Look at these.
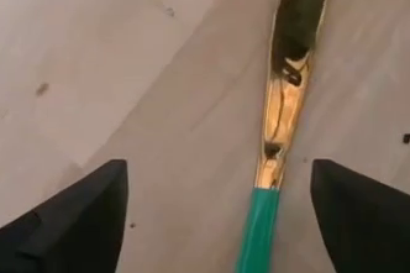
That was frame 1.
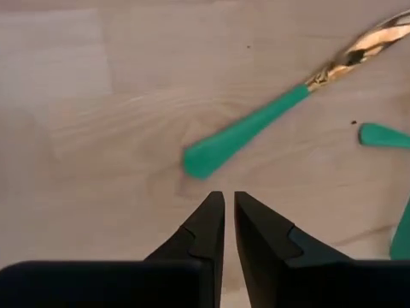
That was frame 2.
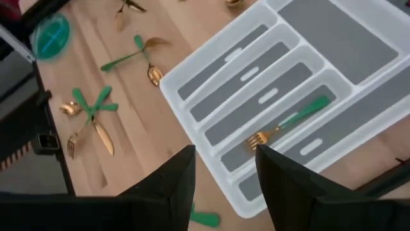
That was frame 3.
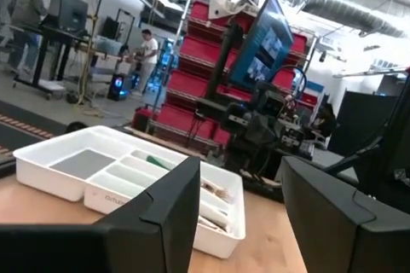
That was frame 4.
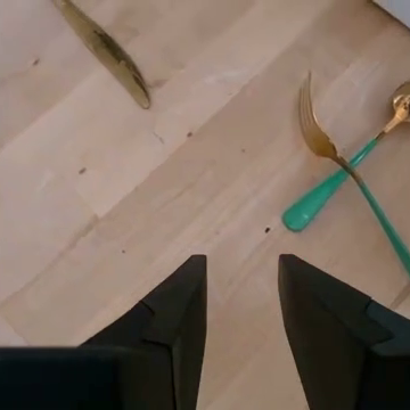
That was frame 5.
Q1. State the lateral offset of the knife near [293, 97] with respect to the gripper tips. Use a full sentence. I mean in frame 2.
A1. With respect to the gripper tips, the lateral displacement of the knife near [293, 97] is 5.3 centimetres to the right.

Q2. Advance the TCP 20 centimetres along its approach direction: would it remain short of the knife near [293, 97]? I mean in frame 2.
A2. No.

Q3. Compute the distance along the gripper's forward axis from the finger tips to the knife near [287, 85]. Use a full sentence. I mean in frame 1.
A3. Counting only the direction the gripper points, the knife near [287, 85] is ahead of the jaw tips by 4.9 centimetres.

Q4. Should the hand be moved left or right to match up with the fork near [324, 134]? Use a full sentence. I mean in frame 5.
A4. To line up with the fork near [324, 134], the gripper must shift right.

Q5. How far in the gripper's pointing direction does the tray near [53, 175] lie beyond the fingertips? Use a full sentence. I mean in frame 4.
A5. The fingertips would draw even with the tray near [53, 175] after a forward move of 26.8 centimetres.

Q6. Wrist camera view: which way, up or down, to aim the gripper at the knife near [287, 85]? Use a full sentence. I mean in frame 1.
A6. In image space, the end effector points at the knife near [287, 85] after moving up.

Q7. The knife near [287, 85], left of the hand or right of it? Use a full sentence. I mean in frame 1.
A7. In the photo, the knife near [287, 85] is found to the right of the gripper.

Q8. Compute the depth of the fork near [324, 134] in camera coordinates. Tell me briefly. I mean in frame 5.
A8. The camera depth at the fork near [324, 134] is 27.9 centimetres.

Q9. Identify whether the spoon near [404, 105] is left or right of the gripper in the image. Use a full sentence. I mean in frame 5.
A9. For alignment with the spoon near [404, 105], the direction of travel is right.

